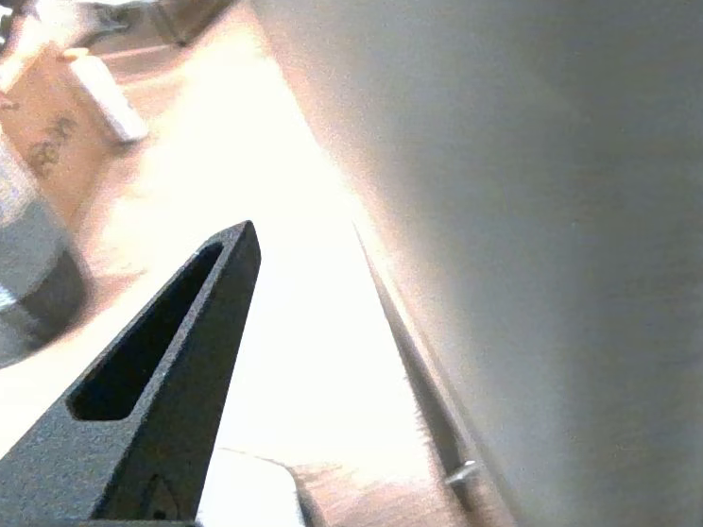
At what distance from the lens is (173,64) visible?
2.209 m

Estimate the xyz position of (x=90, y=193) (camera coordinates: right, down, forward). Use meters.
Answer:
(-0.662, -0.182, 1.691)

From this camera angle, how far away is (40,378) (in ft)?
3.990

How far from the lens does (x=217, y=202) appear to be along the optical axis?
4.765ft

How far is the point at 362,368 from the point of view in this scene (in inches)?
38.00

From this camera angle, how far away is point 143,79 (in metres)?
2.183

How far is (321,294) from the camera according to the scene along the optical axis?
1.112 meters

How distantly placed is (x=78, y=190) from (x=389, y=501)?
1.215m

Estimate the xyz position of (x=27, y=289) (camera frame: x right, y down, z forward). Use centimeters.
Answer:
(-57.0, 4.6, 119.0)

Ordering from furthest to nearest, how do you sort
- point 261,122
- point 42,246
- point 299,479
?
point 261,122
point 42,246
point 299,479

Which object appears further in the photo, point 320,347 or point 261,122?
point 261,122

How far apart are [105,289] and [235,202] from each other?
0.320 metres

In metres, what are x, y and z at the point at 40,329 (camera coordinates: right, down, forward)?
(-0.582, 0.124, 1.260)

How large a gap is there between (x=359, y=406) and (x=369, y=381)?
4.4 cm

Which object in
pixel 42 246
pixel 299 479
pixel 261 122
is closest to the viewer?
pixel 299 479

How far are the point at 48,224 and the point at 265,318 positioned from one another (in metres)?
0.456

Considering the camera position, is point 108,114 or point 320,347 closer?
point 320,347

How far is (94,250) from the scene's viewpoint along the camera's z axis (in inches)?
58.46

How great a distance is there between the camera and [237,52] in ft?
6.847

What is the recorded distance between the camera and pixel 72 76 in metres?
1.750

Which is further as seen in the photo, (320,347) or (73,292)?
(73,292)

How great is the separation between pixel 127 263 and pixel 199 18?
146.0 cm

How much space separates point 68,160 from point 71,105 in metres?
0.181
